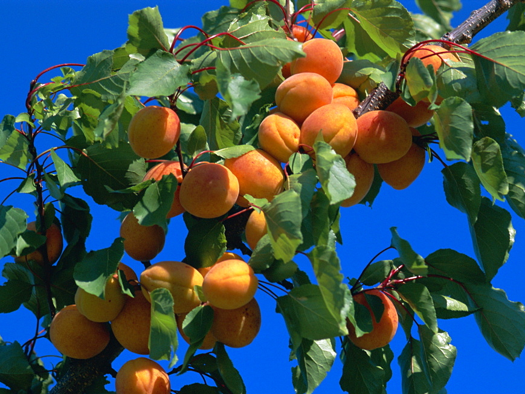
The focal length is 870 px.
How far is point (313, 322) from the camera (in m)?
0.643
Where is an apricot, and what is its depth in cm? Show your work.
Location: (174, 283)
Edge pixels: (145, 269), (199, 299)
Size in pixels = sqrt((199 - 145)**2 + (299 - 269)**2) = 62 px
Physical size ~ 4.7 cm
Depth = focal length * physical size / size in pixels = 870 * 4.7 / 62 = 66.0 cm
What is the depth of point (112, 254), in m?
0.679
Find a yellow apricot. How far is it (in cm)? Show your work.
Location: (133, 324)
Edge pixels: (132, 351), (136, 290)
Size in pixels = sqrt((136 - 132)**2 + (351 - 290)**2) = 61 px
Physical size ~ 4.8 cm
Depth = focal length * physical size / size in pixels = 870 * 4.8 / 61 = 68.5 cm
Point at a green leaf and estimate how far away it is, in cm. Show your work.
Location: (492, 237)
Edge pixels: (488, 199), (491, 279)
Size in pixels = sqrt((491 - 488)**2 + (279 - 199)**2) = 80 px
Physical size ~ 6.8 cm
Depth = focal length * physical size / size in pixels = 870 * 6.8 / 80 = 74.0 cm
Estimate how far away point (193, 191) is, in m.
0.668
